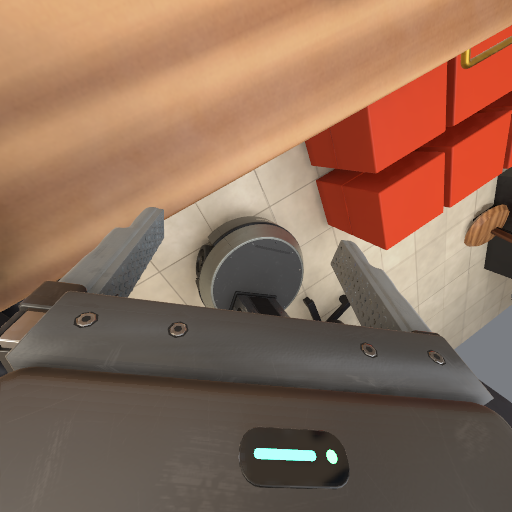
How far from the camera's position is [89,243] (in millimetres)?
225

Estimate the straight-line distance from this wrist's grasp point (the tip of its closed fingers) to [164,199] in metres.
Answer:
0.129

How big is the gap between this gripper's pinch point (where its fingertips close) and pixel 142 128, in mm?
149

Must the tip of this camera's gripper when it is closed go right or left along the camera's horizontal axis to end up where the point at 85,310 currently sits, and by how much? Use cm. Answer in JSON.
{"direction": "left", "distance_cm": 4.0}

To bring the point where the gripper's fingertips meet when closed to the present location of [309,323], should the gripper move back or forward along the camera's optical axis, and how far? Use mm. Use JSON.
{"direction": "back", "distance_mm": 84}

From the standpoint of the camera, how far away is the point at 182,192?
0.238m

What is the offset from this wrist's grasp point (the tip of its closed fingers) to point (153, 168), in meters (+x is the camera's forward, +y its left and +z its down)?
(0.068, 0.094, -0.070)

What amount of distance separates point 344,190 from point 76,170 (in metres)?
1.120

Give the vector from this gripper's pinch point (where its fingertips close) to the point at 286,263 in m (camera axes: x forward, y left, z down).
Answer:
(0.994, -0.148, 0.047)

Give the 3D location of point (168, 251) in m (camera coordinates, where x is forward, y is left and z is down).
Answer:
(1.168, 0.430, -0.022)

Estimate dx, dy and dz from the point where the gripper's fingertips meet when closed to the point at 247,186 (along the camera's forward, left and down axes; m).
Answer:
(1.036, 0.041, -0.336)

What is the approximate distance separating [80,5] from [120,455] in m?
0.263

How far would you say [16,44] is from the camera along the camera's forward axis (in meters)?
0.162

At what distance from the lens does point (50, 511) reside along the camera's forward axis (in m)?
0.030

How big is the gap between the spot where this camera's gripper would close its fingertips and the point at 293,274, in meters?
1.060

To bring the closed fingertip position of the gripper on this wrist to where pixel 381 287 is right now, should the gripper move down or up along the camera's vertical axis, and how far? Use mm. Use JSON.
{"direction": "down", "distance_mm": 26}

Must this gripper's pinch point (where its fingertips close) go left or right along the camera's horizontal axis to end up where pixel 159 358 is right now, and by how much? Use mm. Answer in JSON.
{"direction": "left", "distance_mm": 19}

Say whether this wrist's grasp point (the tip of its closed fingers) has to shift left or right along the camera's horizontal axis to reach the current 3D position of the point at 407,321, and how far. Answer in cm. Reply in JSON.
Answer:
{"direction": "right", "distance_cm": 6.3}

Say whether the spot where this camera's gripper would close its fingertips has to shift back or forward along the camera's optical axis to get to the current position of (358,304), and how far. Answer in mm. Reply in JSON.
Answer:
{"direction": "back", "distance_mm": 29}

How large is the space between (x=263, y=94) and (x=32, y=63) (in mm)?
178
